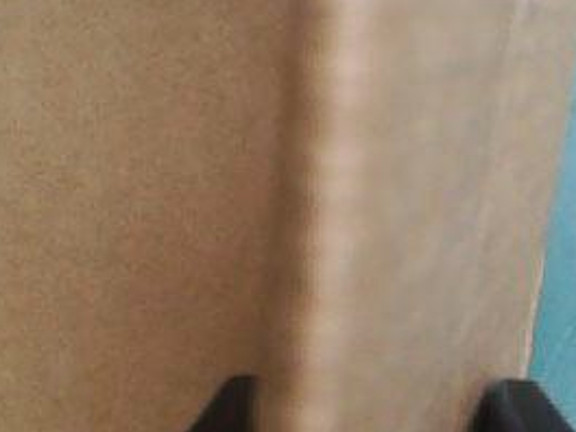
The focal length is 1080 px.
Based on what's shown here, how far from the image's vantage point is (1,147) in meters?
0.194

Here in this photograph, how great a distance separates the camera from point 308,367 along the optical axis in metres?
0.083

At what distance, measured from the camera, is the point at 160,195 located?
0.183m

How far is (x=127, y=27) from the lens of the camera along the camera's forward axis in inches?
7.11

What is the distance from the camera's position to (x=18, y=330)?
0.200 meters

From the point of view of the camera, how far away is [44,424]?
20.1cm
